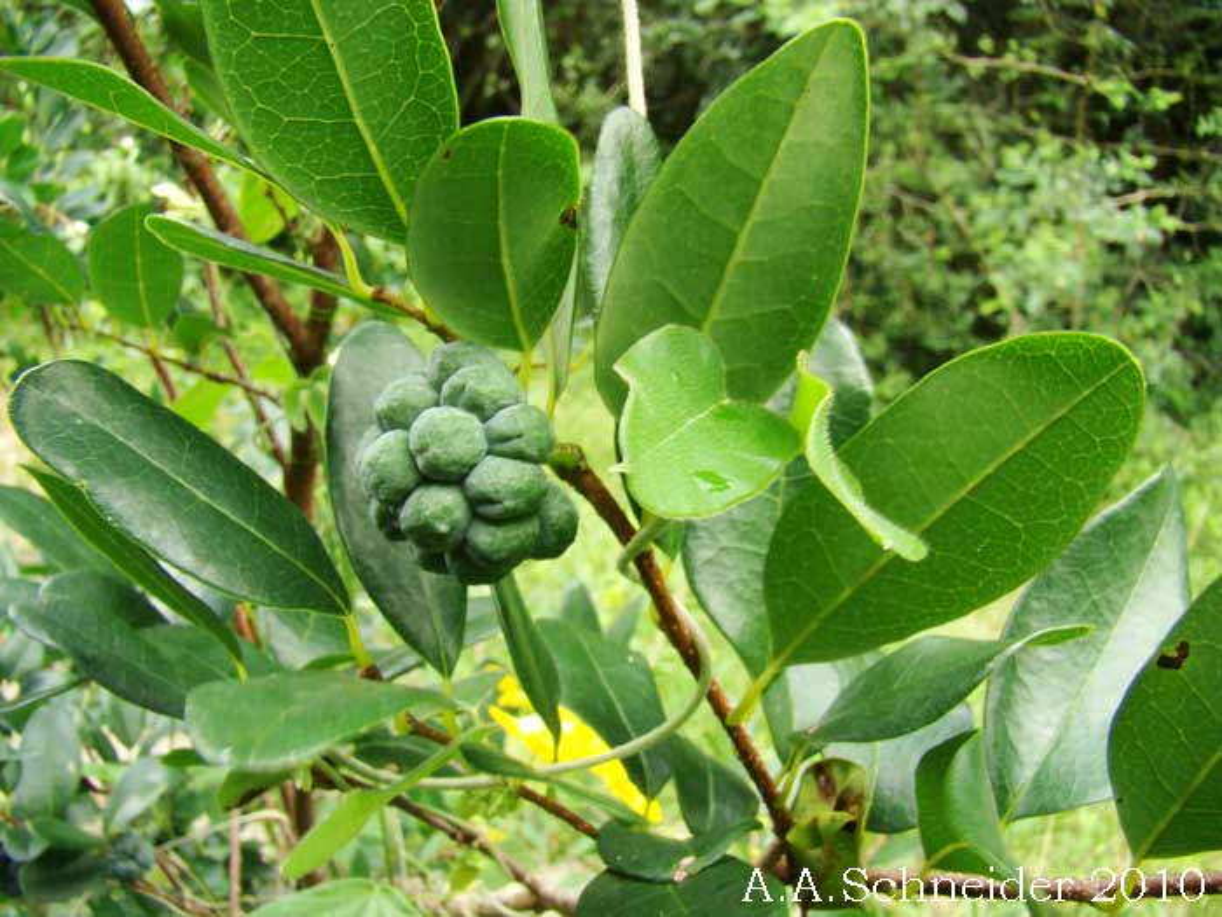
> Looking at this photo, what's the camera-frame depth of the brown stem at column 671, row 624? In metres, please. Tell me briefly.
That's 0.281 m.
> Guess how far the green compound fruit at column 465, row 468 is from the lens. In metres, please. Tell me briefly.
0.250 m.
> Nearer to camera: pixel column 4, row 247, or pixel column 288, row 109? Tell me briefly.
Pixel column 288, row 109 is in front.
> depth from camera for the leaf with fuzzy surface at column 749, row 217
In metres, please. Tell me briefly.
Its depth is about 0.247 m.
